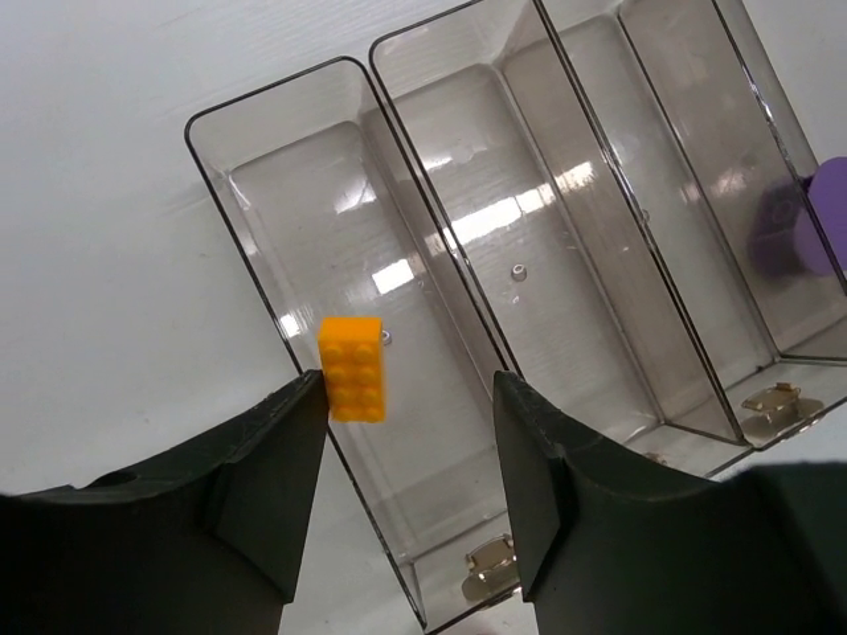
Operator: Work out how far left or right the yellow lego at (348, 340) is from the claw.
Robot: left 15 millimetres
